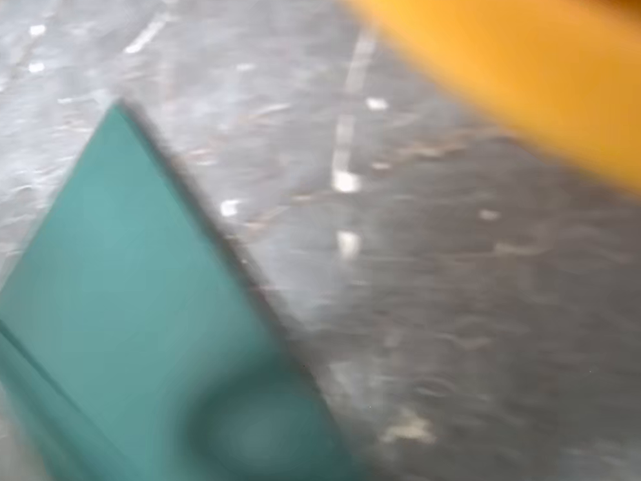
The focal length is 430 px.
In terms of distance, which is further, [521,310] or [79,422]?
[79,422]

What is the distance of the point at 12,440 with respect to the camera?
0.134m

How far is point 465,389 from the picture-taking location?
0.297ft

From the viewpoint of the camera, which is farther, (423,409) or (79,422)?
(79,422)

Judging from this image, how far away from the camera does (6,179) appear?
0.409ft

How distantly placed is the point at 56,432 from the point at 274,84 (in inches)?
4.85

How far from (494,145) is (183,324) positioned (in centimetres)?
7.8

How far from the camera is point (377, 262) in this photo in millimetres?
94

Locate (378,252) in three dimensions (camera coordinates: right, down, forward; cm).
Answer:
(1.1, 0.3, 9.4)

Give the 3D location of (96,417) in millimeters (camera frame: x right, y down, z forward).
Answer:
(-70, 52, 120)

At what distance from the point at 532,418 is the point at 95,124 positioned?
4.71 inches

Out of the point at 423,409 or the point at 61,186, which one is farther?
the point at 61,186

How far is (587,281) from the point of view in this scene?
0.084 meters

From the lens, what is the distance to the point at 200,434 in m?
0.109

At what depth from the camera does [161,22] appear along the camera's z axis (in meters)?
0.104

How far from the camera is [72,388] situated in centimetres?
12.2

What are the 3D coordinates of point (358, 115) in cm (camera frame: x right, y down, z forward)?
(0.6, -2.3, 9.3)

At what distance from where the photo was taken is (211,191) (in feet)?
0.340

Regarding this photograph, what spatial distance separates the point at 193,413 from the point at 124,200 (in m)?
0.057

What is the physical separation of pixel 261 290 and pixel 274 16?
0.055 m

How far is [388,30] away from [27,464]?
16.7 centimetres
